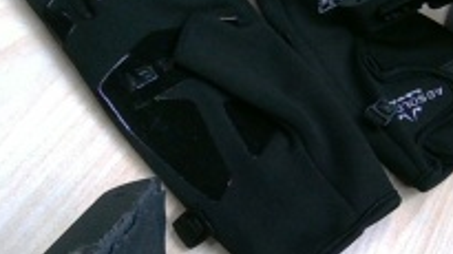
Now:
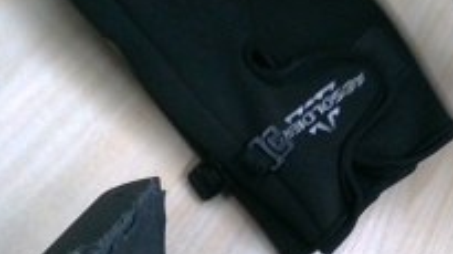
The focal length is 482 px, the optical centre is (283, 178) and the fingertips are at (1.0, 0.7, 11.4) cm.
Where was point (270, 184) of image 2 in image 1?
[252, 231]
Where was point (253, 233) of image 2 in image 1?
out of view
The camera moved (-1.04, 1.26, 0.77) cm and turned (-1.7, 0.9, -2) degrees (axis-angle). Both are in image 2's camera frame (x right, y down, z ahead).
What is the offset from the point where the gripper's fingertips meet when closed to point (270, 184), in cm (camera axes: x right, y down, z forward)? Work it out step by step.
In image 1: (252, 231)
Lens distortion: small
Without the rotation = (252, 231) rotated by (1.7, -0.9, 2) degrees = (243, 215)
Shift in y = 215 - 184 = 31 px
Pixels from centre = 215 - 178 = 37 px
Depth = (focal length * move down - pixels from centre * move ahead) / shift = (482 * 1.26 - 37 * 0.77) / 31 = (607.32 - 28.49) / 31 = 578.83 / 31 = 18.7 cm
Right of the camera = (x - centre x) * depth / focal length = (270 - 283) * 18.7 / 482 = -0.5 cm
Down from the camera = (y - centre y) * depth / focal length = (184 - 178) * 18.7 / 482 = 0.2 cm
From the fingertips = (right, down, depth) - fingertips = (-0.5, 0.2, 18.7) - (1.0, 0.7, 11.4) = (-1.5, -0.5, 7.3) cm
Between the fingers? no
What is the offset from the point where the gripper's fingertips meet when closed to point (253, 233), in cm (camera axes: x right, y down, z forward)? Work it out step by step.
In image 1: out of view, so can't triangulate
Estimated depth ≈ 18.0 cm
Right of the camera = (x - centre x) * depth / focal length = (253 - 283) * 18.0 / 482 = -1.1 cm
Down from the camera = (y - centre y) * depth / focal length = (233 - 178) * 18.0 / 482 = 2.1 cm
From the fingertips = (right, down, depth) - fingertips = (-1.1, 2.1, 18.0) - (1.0, 0.7, 11.4) = (-2.1, 1.4, 6.6) cm
Between the fingers? no
